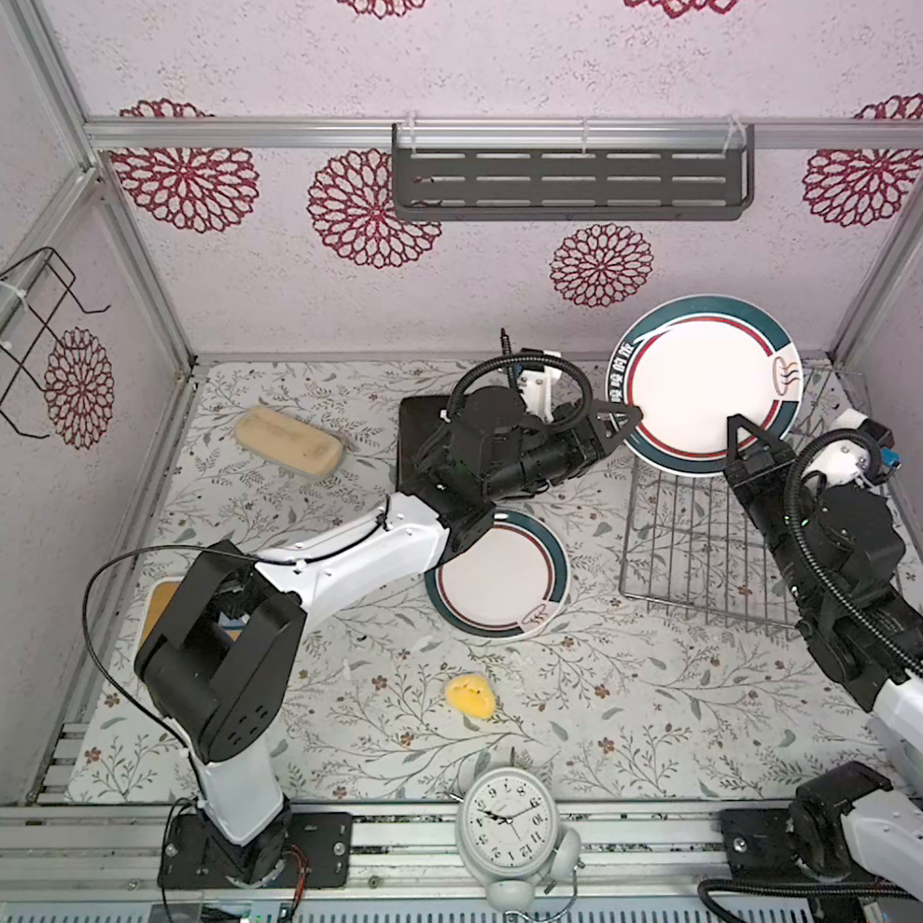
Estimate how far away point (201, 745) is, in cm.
46.7
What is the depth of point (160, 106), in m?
0.927
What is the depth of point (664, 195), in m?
0.952
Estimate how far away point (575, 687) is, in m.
0.876
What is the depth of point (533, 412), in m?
0.749
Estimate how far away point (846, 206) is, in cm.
106.5
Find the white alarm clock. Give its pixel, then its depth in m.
(509, 832), 0.735 m
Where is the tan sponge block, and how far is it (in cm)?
(272, 435), 107.6 cm
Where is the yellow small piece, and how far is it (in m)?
(471, 695), 0.841 m
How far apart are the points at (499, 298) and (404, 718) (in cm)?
68.0
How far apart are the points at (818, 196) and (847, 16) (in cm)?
25.7
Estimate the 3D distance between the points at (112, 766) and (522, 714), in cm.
48.5
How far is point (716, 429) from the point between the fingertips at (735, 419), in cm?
2.6
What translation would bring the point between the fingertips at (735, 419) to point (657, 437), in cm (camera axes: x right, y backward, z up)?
-8.0, -1.4, -1.9
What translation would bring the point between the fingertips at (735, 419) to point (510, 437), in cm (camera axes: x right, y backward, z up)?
-24.4, 10.4, -1.7
